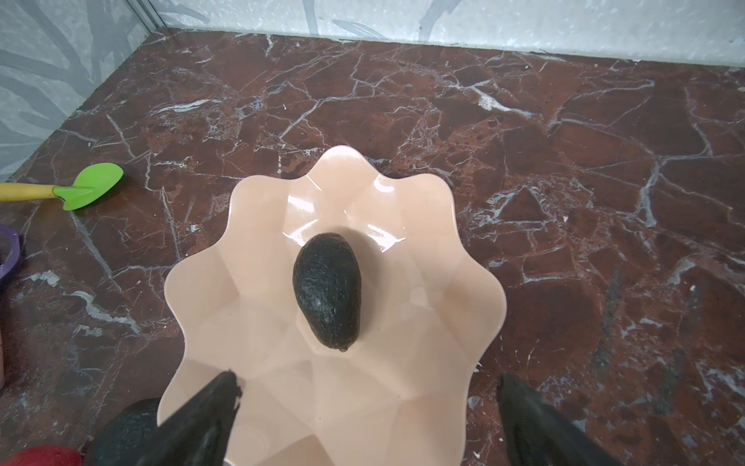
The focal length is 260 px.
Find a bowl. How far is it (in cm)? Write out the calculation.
Position in the image: (463, 322)
Edges: (165, 298), (504, 318)
Apparent size = √((504 - 165)² + (318 - 298)²) = 340 px
True size ≈ 25.0 cm
Distance = focal length × true size / apparent size = 260 × 25.0 / 340 = 19.1 cm
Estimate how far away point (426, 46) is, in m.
0.40
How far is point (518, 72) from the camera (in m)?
0.35
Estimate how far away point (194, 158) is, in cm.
36.9
